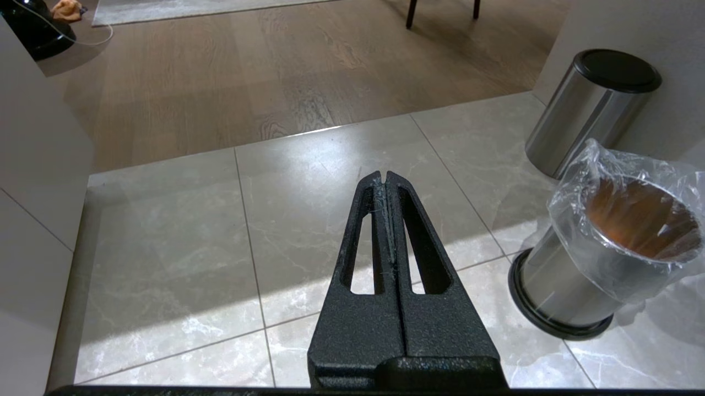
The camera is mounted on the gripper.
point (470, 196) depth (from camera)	3 ft
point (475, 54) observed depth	5 ft
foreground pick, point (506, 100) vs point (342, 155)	point (342, 155)
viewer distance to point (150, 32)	5 ft
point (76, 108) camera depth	4 ft
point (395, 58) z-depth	5 ft
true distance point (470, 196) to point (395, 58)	3 ft
